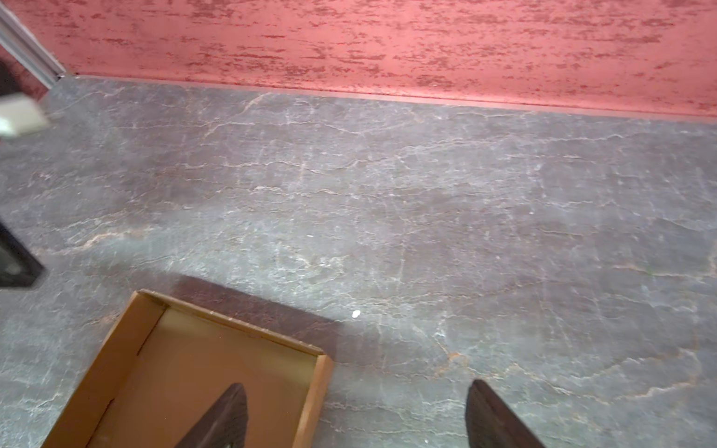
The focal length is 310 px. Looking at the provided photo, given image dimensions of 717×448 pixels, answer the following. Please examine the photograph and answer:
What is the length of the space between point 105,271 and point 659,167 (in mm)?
630

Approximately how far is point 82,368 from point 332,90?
43.3cm

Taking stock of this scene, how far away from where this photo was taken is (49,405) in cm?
30.2

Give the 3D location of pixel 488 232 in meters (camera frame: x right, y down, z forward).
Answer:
(0.134, 0.008, 0.329)

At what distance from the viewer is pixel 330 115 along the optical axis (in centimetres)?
44.0

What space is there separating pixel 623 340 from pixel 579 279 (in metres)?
0.06

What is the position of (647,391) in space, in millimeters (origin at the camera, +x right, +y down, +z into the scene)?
(225, 122, 251)

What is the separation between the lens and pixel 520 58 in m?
0.38

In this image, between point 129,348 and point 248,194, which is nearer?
point 129,348

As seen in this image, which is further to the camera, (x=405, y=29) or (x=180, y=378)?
(x=405, y=29)

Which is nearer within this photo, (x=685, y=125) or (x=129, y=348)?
(x=129, y=348)

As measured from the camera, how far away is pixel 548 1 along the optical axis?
0.32m

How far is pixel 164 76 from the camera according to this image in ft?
1.79

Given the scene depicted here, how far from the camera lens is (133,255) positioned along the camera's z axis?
1.218 ft

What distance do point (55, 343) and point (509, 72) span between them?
0.60m

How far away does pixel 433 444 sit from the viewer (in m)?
0.25

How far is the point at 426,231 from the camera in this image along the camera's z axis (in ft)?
1.11
